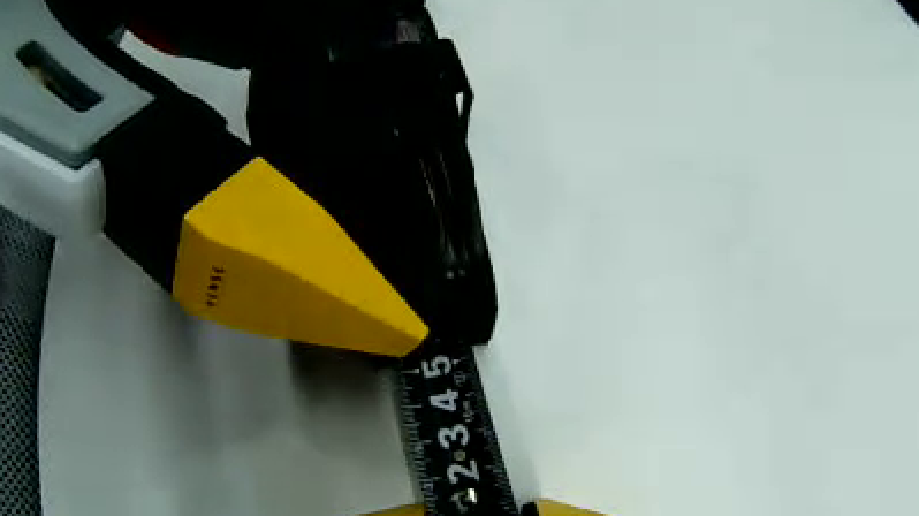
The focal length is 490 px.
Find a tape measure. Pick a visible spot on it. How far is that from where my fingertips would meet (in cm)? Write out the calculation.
Where the fingertips would meet: pixel (493, 486), depth ≈ 12.5 cm
Tape measure: pixel (452, 445), depth ≈ 11.1 cm
Ahead = object depth - fingertip depth = 11.1 - 12.5 = -1.4 cm
Right of the fingertips ≈ -1.0 cm
Down from the fingertips ≈ -1.8 cm
Distance = √(ahead² + right² + down²) = √((-1.4)² + (-1.0)² + (-1.8)²) = 2.5 cm
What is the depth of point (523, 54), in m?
0.190
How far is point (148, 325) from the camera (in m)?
0.156
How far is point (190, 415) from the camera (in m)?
0.141
